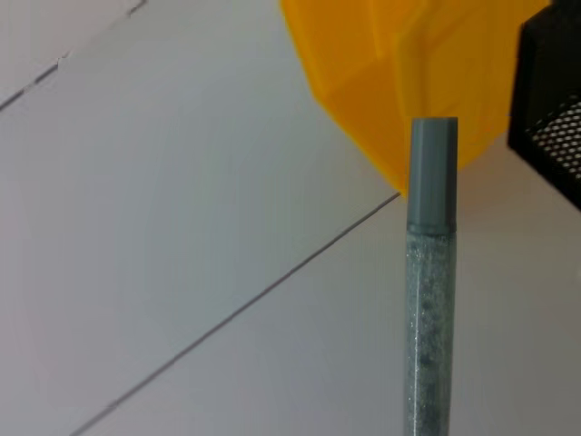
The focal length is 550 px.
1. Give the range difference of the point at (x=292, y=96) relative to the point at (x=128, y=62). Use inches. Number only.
-4.1
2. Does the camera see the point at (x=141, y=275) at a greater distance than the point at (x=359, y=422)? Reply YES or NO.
YES
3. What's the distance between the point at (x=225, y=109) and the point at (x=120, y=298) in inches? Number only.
8.2
